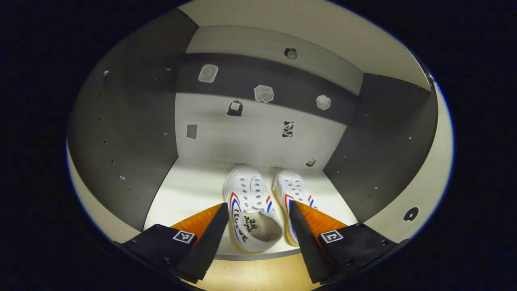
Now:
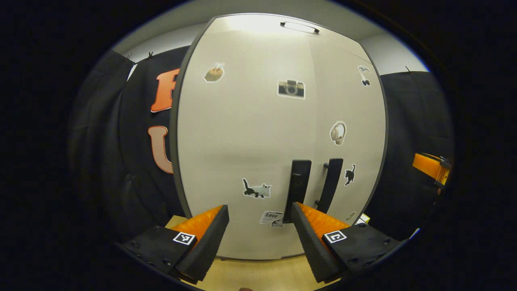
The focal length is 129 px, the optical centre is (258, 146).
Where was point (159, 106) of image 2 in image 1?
out of view
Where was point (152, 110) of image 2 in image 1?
out of view
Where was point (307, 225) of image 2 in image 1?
on the gripper
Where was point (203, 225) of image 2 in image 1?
on the gripper
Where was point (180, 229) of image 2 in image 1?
on the gripper
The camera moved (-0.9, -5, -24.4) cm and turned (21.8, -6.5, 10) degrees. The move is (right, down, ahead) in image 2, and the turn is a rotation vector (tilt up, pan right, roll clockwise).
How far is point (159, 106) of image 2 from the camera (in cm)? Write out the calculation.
Same point in image 1: out of view, so can't triangulate
Depth by eye ≈ 51.4 cm
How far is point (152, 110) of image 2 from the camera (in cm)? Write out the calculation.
Same point in image 1: out of view, so can't triangulate
Depth by eye ≈ 50.2 cm
